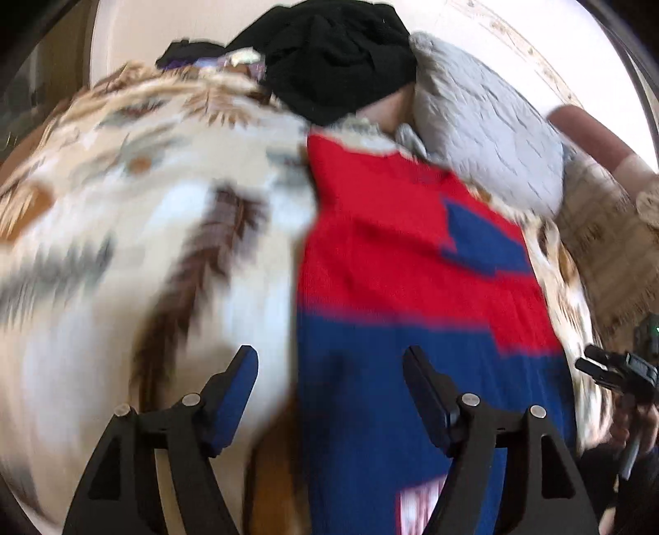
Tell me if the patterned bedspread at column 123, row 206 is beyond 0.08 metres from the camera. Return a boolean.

true

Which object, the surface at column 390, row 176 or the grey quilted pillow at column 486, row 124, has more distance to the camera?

the grey quilted pillow at column 486, row 124

